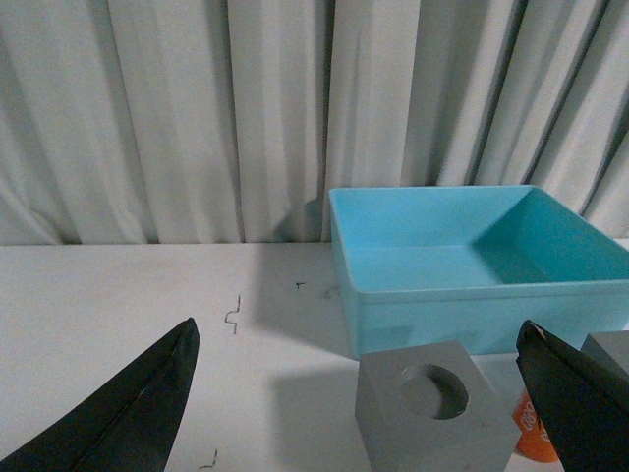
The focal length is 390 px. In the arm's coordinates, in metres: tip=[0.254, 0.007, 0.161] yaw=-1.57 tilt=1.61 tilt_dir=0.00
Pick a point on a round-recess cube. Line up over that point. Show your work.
Round-recess cube: at (432, 407)
Where the gripper would land: below the picture
Offset right in the picture ≈ 0.088 m
Offset up in the picture ≈ 0.123 m
Picture right, in the arm's axes = (cos(yaw), sin(yaw)) = (cos(-1.57), sin(-1.57)) = (0.001, -1.000)
Picture up, in the arm's axes = (-sin(yaw), cos(yaw)) = (1.000, 0.001)
Move = offset right * picture right + offset up * picture up = 0.088 * (0.001, -1.000) + 0.123 * (1.000, 0.001) = (0.123, -0.088) m
Goal = tip + move = (0.254, 0.007) + (0.123, -0.088) = (0.377, -0.081) m
Length of the move = sqrt(0.123^2 + (-0.088)^2) = 0.151 m
Lined up before moving (within 0.02 m)? 0.151 >= 0.02, so no
